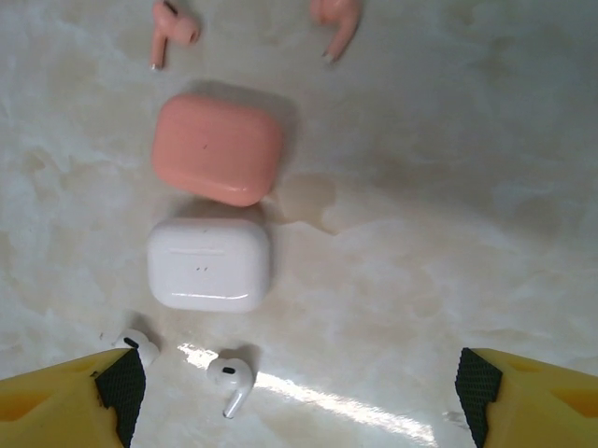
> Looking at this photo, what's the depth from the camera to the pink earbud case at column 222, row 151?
~161 millimeters
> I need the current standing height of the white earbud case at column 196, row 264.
~19 millimeters
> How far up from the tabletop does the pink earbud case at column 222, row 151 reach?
~21 millimeters
